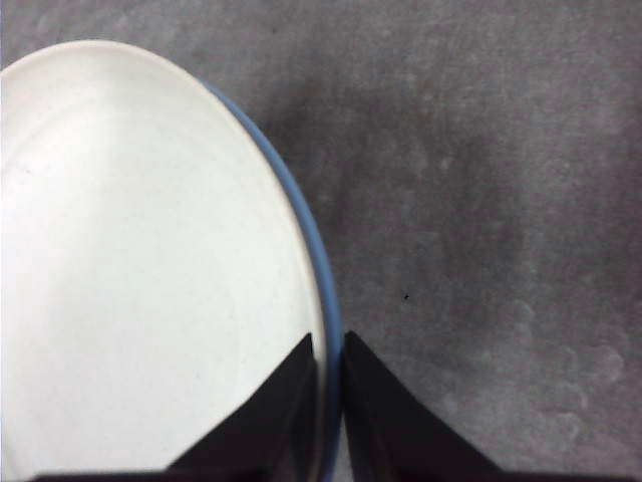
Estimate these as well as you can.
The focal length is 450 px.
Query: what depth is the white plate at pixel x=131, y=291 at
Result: 16.6 cm
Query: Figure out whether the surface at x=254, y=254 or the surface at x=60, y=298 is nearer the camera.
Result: the surface at x=254, y=254
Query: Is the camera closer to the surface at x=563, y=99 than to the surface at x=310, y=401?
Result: no
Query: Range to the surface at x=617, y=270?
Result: 19.3 cm
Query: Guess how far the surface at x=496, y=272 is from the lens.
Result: 21.2 cm
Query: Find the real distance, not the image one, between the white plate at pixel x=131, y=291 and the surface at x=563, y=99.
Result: 21.2 cm
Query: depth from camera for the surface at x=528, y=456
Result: 18.8 cm
